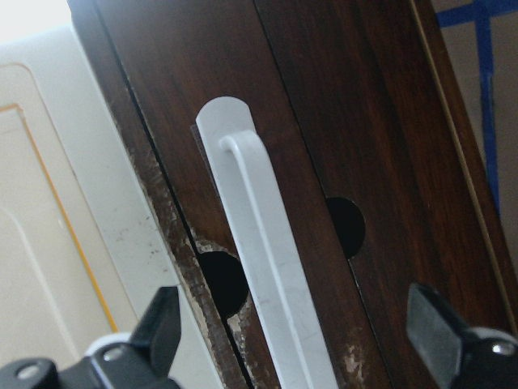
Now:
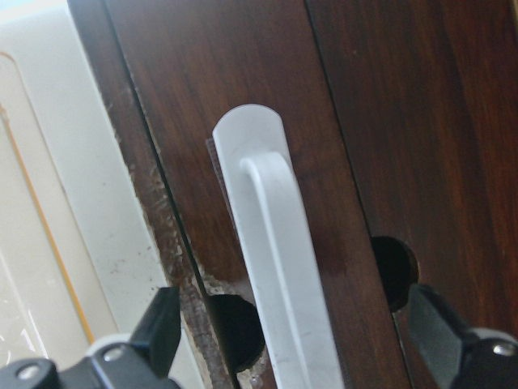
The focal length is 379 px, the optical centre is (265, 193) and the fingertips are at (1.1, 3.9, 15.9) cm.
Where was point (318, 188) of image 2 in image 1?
[281, 160]
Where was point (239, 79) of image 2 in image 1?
[213, 77]
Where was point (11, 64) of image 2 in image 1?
[27, 72]
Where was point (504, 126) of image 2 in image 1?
[418, 107]
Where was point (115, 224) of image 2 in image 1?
[118, 200]
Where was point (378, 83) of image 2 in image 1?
[320, 78]
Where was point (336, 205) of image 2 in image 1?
[296, 174]
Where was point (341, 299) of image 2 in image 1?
[306, 250]
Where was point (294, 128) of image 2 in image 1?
[259, 114]
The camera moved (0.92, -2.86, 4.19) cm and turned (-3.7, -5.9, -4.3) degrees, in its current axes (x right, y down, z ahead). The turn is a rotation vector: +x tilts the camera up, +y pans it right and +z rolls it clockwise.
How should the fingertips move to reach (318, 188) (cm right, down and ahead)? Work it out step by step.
In image 1: (281, 160)
Lens distortion: small
Without the rotation = (281, 160) rotated by (3.7, 5.9, 4.3) degrees = (324, 138)
Shift in y = 138 - 188 = -50 px
Pixels from centre = 138 - 193 = -55 px
Depth = (focal length * move down - pixels from centre * move ahead) / shift = (379 * (-2.86) - (-55) * 4.19) / (-50) = (-1083.94 - (-230.45)) / (-50) = -853.49 / (-50) = 17.1 cm
Right of the camera = (x - centre x) * depth / focal length = (318 - 265) * 17.1 / 379 = 2.4 cm
Down from the camera = (y - centre y) * depth / focal length = (188 - 193) * 17.1 / 379 = -0.2 cm
From the fingertips = (right, down, depth) - fingertips = (2.4, -0.2, 17.1) - (1.1, 3.9, 15.9) = (1.3, -4.1, 1.2) cm
If I closed now, would that point be between the fingertips? no
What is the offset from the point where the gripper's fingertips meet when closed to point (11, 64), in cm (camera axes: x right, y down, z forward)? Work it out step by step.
In image 1: (27, 72)
Lens distortion: small
Without the rotation = (27, 72) rotated by (3.7, 5.9, 4.3) degrees = (84, 36)
Shift in x = 84 - 11 = 73 px
Pixels from centre = 84 - 265 = -181 px
Depth = (focal length * move right - pixels from centre * move ahead) / shift = (379 * 0.92 - (-181) * 4.19) / 73 = (348.68 - (-758.39)) / 73 = 1107.07 / 73 = 15.2 cm
Right of the camera = (x - centre x) * depth / focal length = (11 - 265) * 15.2 / 379 = -10.2 cm
Down from the camera = (y - centre y) * depth / focal length = (64 - 193) * 15.2 / 379 = -5.2 cm
From the fingertips = (right, down, depth) - fingertips = (-10.2, -5.2, 15.2) - (1.1, 3.9, 15.9) = (-11.3, -9.1, -0.7) cm
If I closed now, would that point be between the fingertips? no
